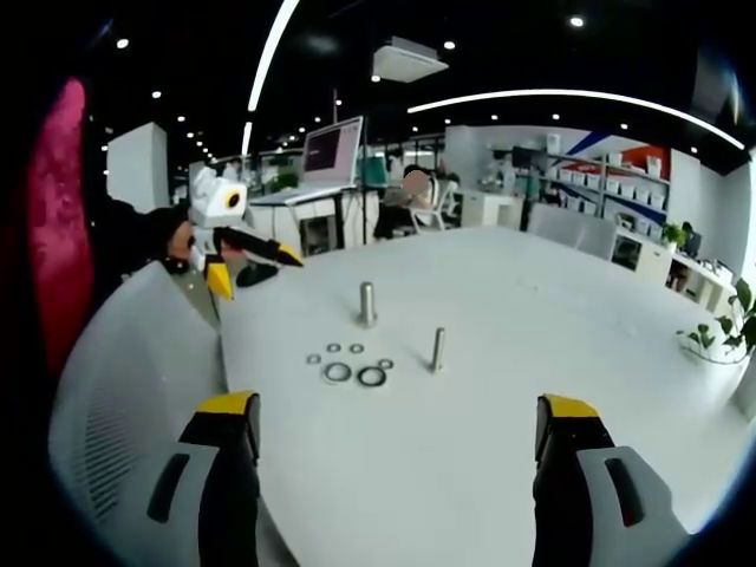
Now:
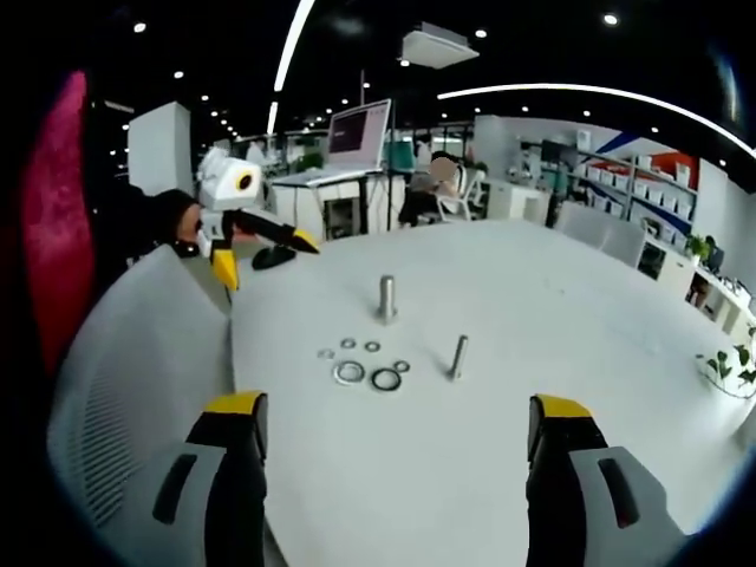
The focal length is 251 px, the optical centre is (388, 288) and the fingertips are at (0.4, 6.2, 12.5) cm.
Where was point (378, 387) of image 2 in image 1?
[365, 384]
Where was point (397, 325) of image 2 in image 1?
[379, 328]
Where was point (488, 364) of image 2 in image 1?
[468, 357]
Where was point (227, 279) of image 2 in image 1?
[222, 290]
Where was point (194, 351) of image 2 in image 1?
[187, 364]
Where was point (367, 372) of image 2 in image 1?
[354, 371]
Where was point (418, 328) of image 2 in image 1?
[399, 329]
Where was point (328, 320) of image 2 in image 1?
[313, 328]
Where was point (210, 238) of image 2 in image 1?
[204, 252]
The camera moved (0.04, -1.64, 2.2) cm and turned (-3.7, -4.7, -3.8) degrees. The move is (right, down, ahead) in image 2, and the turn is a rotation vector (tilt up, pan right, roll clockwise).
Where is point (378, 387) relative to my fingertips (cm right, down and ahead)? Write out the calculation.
Match in image 1: (365, 384)
Lens distortion: small
Corrected for the turn = (365, 384) rotated by (3.7, 4.7, 3.8) degrees = (380, 364)
Shift in y = 364 - 387 = -23 px
Pixels from centre = 364 - 288 = 76 px
Depth = (focal length * move down - pixels from centre * move ahead) / shift = (251 * (-1.64) - 76 * 2.2) / (-23) = (-411.64 - 167.2) / (-23) = -578.84 / (-23) = 25.2 cm
Right of the camera: about -1.0 cm
Down from the camera: about 10.6 cm
Offset = (right, down, depth) - fingertips = (-1.0, 10.6, 25.2) - (0.4, 6.2, 12.5) = (-1.4, 4.4, 12.7) cm
Between the fingers? no
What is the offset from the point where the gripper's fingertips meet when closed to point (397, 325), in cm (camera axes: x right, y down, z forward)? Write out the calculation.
Match in image 1: (379, 328)
Lens distortion: small
Corrected for the turn = (379, 328) rotated by (3.7, 4.7, 3.8) degrees = (398, 312)
Shift in y = 312 - 325 = -13 px
Pixels from centre = 312 - 288 = 24 px
Depth = (focal length * move down - pixels from centre * move ahead) / shift = (251 * (-1.64) - 24 * 2.2) / (-13) = (-411.64 - 52.8) / (-13) = -464.44 / (-13) = 35.7 cm
Right of the camera = (x - centre x) * depth / focal length = (397 - 388) * 35.7 / 251 = 1.3 cm
Down from the camera = (y - centre y) * depth / focal length = (325 - 288) * 35.7 / 251 = 5.3 cm
Offset = (right, down, depth) - fingertips = (1.3, 5.3, 35.7) - (0.4, 6.2, 12.5) = (0.9, -0.9, 23.2) cm
Between the fingers? no
